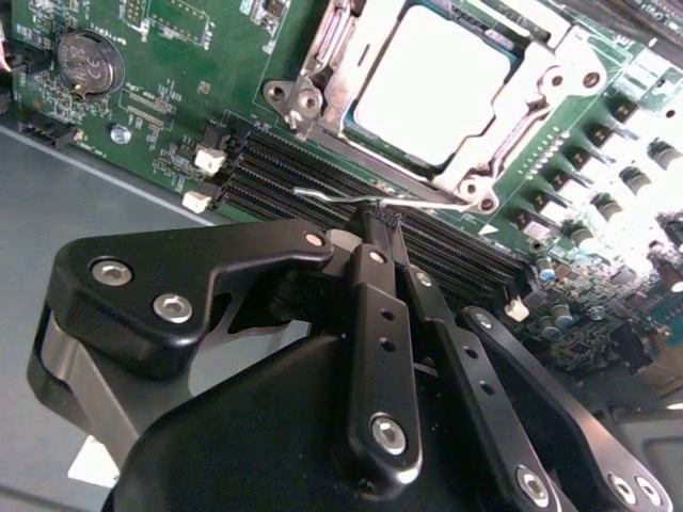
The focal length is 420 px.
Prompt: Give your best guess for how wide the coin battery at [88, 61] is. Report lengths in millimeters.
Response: 23 mm.

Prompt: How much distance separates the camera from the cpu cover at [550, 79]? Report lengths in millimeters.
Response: 137 mm.

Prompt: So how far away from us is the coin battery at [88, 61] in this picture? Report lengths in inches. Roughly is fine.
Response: 6 in.

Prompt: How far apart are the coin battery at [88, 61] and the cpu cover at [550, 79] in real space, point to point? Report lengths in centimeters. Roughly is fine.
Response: 16 cm.

